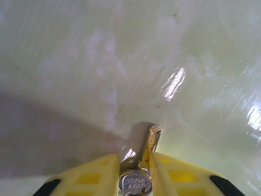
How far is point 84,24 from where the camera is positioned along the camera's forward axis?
69mm

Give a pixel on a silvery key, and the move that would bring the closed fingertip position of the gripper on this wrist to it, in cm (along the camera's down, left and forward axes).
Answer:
(136, 181), offset (1.3, -0.1, 0.1)

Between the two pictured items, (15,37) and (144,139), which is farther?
(144,139)

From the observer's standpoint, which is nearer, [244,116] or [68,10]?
[68,10]

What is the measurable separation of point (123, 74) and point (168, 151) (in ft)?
0.182

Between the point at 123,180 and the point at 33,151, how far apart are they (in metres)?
0.053

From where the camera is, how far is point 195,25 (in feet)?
0.247

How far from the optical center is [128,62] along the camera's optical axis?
7.6 cm

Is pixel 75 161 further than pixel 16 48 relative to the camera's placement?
Yes

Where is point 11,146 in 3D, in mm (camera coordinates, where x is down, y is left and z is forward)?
(25, 63, 82)

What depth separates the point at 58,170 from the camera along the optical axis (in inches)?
3.56

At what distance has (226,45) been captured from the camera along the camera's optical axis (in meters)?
0.081

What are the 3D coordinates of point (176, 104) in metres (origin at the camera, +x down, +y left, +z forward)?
(0.004, -0.025, 0.088)

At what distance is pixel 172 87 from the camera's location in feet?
0.275

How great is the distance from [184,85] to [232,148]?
0.059 metres

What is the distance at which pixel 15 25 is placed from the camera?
65 mm

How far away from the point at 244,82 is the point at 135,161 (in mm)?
78

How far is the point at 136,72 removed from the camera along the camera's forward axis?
79 mm
